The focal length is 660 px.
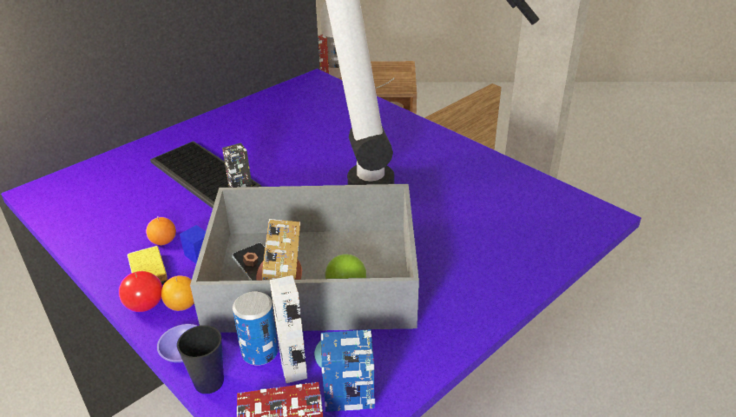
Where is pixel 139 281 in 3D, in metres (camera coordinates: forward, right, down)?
(1.238, -0.428, 0.136)

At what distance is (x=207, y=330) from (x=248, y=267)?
0.876 ft

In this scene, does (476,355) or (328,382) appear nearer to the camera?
(328,382)

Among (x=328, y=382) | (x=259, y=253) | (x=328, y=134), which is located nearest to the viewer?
(x=328, y=382)

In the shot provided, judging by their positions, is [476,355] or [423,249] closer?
[476,355]

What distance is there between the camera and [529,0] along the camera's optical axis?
2.12 m

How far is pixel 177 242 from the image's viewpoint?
4.729ft

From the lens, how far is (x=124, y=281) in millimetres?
1243

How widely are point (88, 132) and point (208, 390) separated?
0.89m

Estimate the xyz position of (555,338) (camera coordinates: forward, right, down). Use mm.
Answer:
(2420, 688, 475)

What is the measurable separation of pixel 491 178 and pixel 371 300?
583mm

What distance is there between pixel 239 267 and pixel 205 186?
30.4 centimetres

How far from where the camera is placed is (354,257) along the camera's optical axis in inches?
50.16

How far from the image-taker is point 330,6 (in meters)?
1.31

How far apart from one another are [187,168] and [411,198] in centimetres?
56.5

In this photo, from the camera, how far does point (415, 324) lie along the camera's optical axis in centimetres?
122.1

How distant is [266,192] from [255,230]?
108 mm

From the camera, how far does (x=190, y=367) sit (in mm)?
1065

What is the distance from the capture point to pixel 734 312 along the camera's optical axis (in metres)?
2.51

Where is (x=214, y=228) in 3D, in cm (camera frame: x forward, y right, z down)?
(131.3, -30.4, 3.9)

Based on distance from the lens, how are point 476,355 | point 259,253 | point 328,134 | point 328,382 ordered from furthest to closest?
point 328,134 > point 259,253 > point 476,355 > point 328,382

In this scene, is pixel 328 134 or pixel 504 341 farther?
pixel 328 134

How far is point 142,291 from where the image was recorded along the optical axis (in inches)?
48.45
